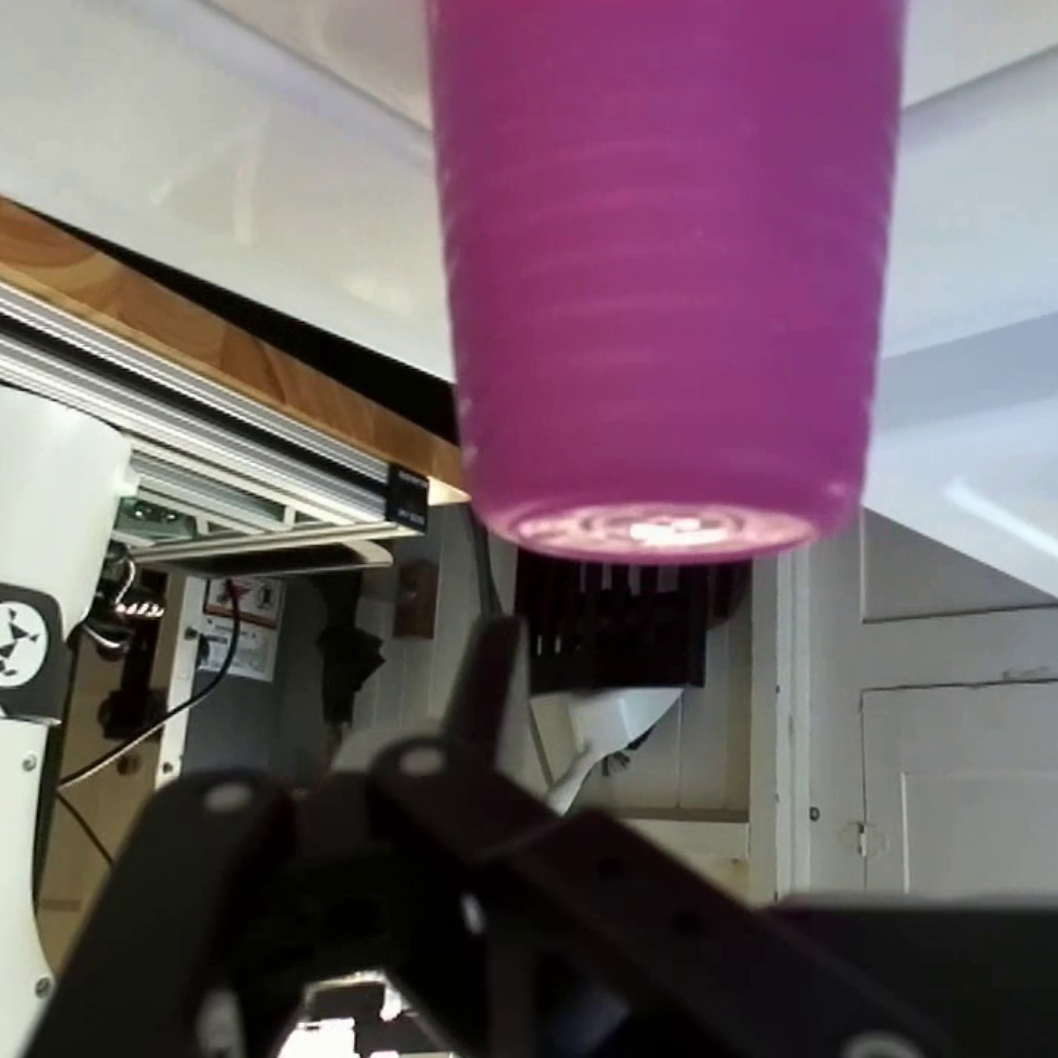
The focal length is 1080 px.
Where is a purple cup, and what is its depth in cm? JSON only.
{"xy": [666, 281], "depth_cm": 12.8}
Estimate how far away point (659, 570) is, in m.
1.58
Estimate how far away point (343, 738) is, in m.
2.10
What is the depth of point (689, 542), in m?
0.14
